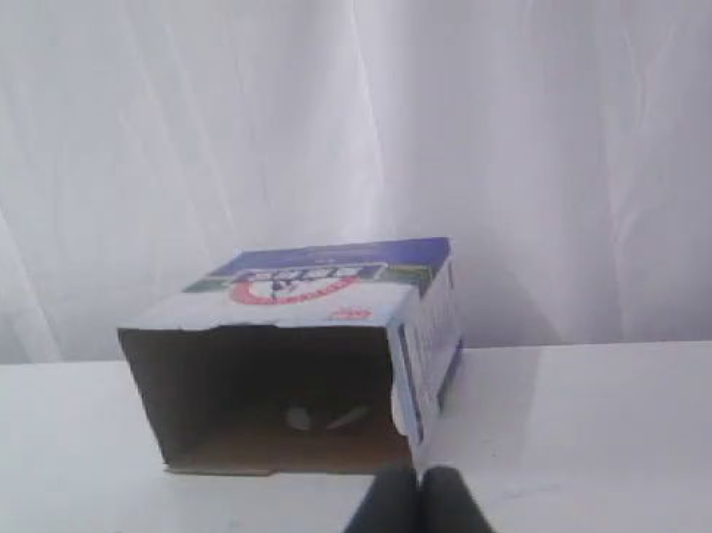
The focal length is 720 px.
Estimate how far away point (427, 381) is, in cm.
62.7
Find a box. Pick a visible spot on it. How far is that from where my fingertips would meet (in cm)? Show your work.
Where the fingertips would meet: at (415, 513), depth ≈ 12.0 cm
Box: at (301, 359), depth ≈ 79.6 cm
Ahead = object depth - fingertip depth = 79.6 - 12.0 = 67.6 cm
Right of the fingertips ≈ -13.0 cm
Down from the fingertips ≈ 1.0 cm
Total distance = sqrt(ahead^2 + right^2 + down^2) = sqrt(67.6^2 + (-13.0)^2 + 1.0^2) = 68.8 cm
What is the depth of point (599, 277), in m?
0.812
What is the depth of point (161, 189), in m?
0.901
